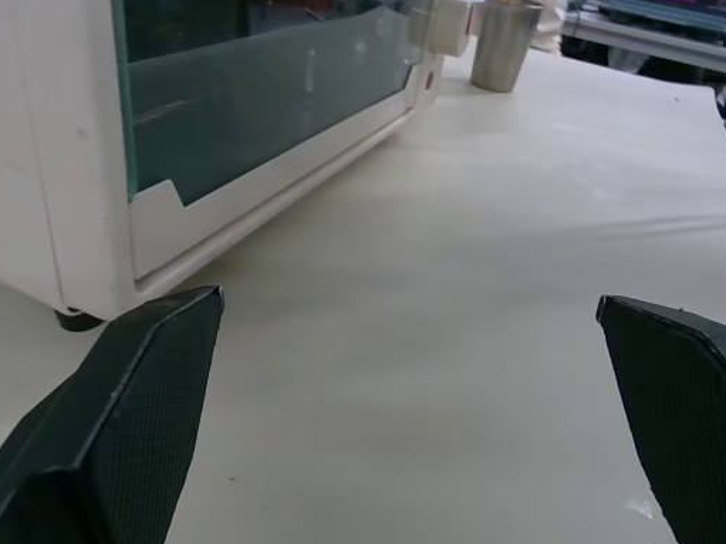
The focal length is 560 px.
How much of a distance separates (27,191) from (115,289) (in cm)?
3.9

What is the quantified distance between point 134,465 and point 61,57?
0.382 feet

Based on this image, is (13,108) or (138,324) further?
(13,108)

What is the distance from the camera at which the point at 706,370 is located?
72 mm

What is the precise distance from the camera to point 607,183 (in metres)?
0.41

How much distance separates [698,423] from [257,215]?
0.19 meters

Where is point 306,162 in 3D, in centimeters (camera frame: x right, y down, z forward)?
(-2.7, -5.2, 26.7)

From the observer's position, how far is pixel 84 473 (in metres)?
0.06

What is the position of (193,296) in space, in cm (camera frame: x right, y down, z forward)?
(-2.8, 0.4, 9.4)

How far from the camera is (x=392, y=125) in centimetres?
36.5

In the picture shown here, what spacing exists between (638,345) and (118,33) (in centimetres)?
13.9

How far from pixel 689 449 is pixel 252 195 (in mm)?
189

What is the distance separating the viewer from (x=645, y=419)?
8.6cm

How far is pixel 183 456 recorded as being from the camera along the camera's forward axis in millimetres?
81

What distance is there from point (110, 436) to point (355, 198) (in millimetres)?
293

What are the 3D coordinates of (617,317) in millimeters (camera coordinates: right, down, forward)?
(45, 8, 98)

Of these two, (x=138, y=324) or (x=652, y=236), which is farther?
(x=652, y=236)

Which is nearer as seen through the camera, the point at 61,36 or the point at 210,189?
the point at 61,36

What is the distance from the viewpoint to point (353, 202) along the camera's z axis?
341mm

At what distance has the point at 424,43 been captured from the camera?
1.244 ft

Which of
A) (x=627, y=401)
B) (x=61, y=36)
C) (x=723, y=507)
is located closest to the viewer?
(x=723, y=507)

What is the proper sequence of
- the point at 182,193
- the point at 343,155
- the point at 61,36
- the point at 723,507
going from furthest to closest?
1. the point at 343,155
2. the point at 182,193
3. the point at 61,36
4. the point at 723,507

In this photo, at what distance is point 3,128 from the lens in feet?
0.53
